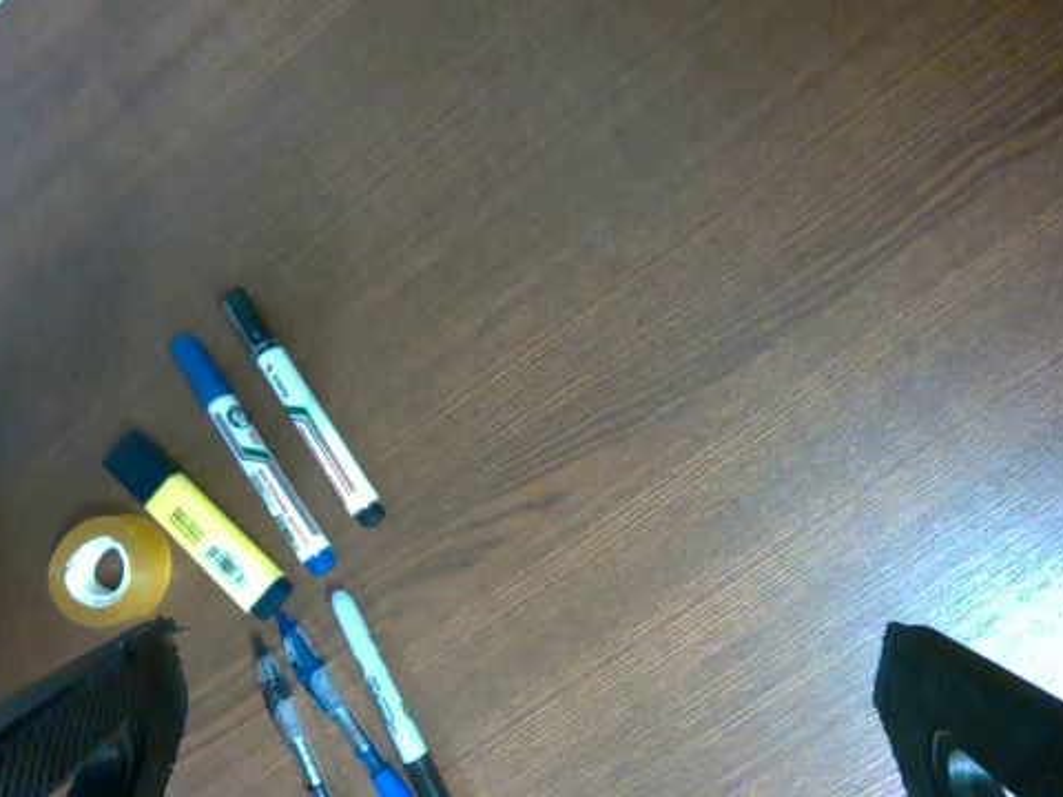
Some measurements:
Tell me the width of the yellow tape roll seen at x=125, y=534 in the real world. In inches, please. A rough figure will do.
About 2 inches

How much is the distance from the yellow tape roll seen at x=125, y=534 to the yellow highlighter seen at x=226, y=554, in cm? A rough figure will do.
About 5 centimeters

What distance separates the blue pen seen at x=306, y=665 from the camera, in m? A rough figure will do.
About 0.35 meters

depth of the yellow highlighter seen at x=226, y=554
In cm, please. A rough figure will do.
About 35 centimeters

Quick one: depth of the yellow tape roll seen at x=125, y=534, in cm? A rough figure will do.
About 35 centimeters

